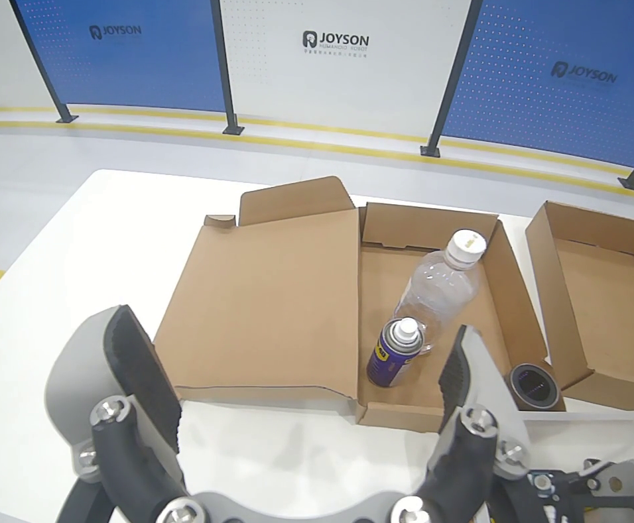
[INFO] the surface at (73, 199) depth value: 61 cm
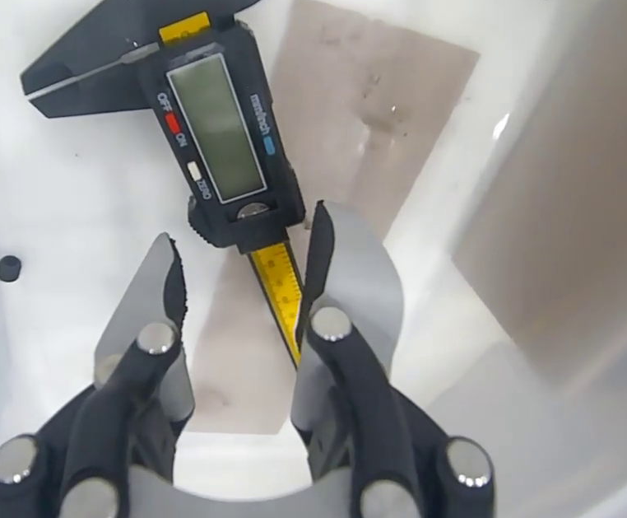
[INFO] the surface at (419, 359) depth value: 22 cm
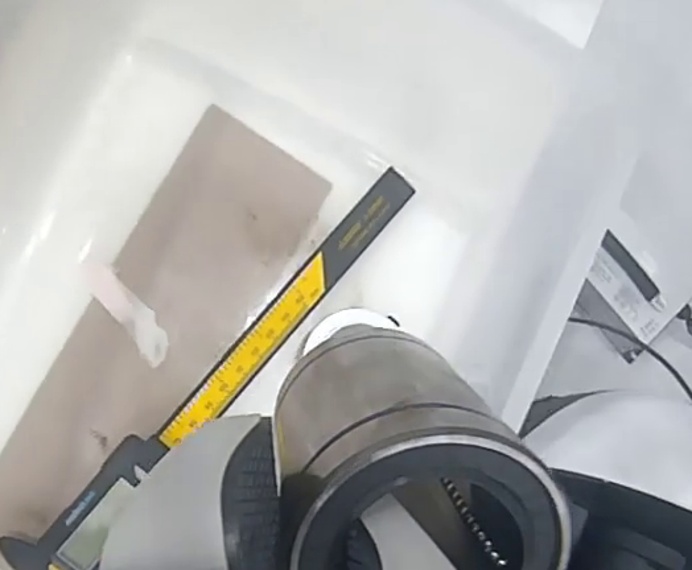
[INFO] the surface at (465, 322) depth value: 30 cm
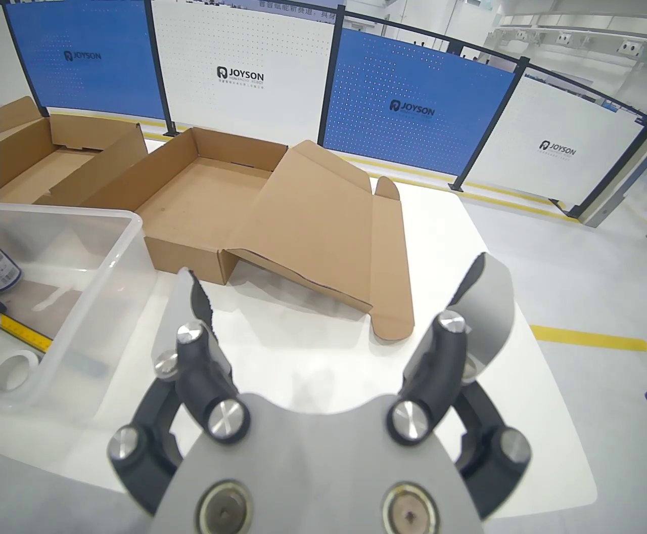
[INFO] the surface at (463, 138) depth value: 218 cm
